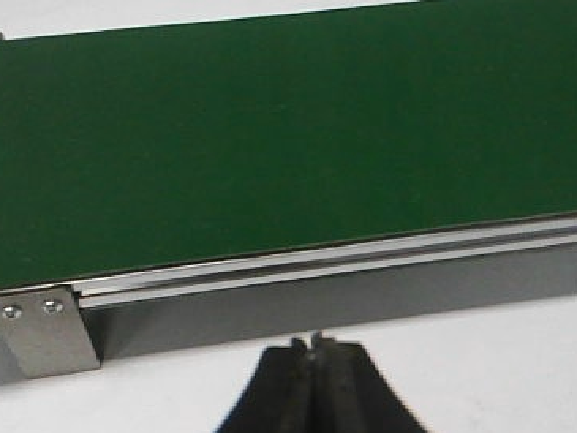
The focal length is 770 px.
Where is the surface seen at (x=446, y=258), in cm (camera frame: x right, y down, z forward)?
(6.9, 1.8, 33.7)

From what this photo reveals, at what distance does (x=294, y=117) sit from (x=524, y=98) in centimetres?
11.0

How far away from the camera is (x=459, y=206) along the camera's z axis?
33.0 centimetres

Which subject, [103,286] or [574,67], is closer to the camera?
[103,286]

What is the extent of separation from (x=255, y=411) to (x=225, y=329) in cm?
28.2

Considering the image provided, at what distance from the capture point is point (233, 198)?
334 millimetres

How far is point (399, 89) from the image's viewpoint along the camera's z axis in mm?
374

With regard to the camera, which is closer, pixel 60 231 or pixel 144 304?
pixel 60 231

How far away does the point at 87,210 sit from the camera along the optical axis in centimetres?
33.0

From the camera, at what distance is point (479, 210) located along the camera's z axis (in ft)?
1.077

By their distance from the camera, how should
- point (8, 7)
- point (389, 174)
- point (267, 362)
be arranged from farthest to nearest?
point (8, 7)
point (389, 174)
point (267, 362)

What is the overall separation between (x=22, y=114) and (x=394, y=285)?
19.7cm

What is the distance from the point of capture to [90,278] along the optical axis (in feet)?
1.020

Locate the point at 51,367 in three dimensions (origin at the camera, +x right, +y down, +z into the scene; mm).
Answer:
(-106, 68, 353)

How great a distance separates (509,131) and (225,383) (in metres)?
0.175

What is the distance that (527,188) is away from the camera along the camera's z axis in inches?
13.22

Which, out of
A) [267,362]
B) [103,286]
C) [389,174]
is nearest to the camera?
[267,362]

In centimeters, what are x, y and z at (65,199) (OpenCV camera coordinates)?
(-9.5, -0.7, 33.4)

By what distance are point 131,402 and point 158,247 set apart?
0.262 feet

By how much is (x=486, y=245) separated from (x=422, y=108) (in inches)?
2.96

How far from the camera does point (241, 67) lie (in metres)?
0.385

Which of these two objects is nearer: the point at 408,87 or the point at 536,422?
the point at 536,422

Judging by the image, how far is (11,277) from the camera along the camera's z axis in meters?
0.310
